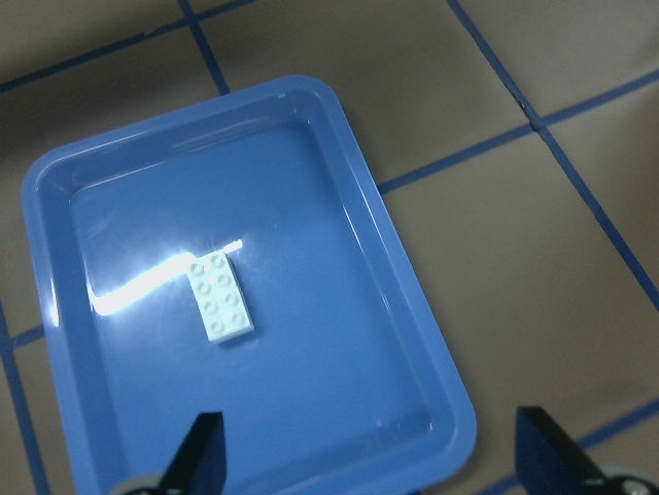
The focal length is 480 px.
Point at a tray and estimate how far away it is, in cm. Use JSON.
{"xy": [342, 397], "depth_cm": 35.3}
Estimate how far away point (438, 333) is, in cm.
33.7
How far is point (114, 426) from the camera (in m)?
0.35
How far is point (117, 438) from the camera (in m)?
0.34
